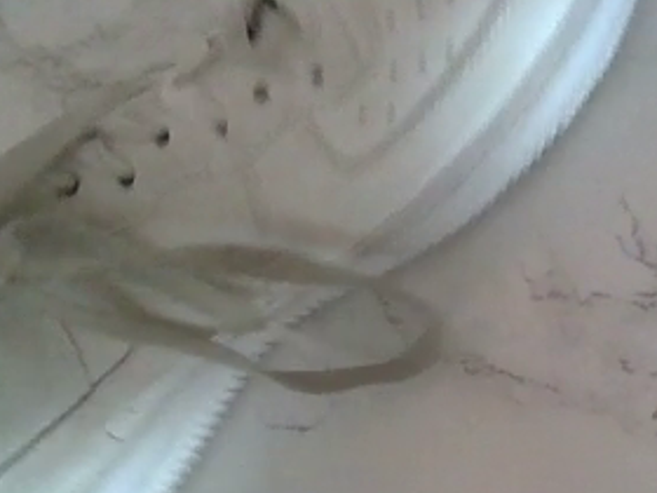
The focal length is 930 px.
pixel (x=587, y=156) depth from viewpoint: 25 cm.
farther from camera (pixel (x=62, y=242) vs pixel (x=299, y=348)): Pixel (x=299, y=348).
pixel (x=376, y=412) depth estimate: 27 cm.
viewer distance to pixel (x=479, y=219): 27 cm.
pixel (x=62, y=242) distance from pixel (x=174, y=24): 14 cm.
